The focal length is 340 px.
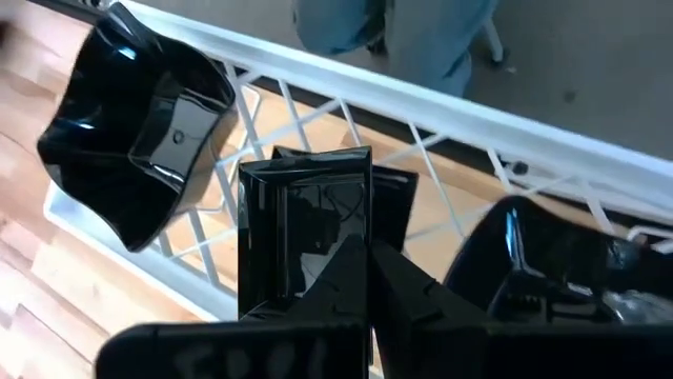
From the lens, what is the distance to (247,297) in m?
0.121

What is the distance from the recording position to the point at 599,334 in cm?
3.6

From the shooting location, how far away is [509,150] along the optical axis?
0.132 meters

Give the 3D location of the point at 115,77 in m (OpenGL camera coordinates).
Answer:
(-0.111, 0.057, -0.167)

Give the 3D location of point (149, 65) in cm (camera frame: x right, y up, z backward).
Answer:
(-9.6, 6.4, -17.1)

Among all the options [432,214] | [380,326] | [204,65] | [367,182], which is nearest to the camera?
[380,326]

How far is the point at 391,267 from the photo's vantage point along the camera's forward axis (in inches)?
3.26

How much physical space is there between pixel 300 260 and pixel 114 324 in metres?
0.372

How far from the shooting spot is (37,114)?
440mm

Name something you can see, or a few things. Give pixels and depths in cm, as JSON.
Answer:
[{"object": "square plate", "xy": [300, 227], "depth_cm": 12.8}, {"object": "petal-edged plate", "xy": [138, 133], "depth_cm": 18.5}]

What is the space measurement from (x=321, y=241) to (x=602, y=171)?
103 millimetres

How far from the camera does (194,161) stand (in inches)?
5.46

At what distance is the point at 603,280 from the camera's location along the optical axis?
4.31 inches

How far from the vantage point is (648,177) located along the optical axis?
0.113m

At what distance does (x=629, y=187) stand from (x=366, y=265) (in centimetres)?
10.1

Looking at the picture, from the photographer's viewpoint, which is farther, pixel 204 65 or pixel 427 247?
pixel 427 247

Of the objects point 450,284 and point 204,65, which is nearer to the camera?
point 450,284

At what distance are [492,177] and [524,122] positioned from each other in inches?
6.09
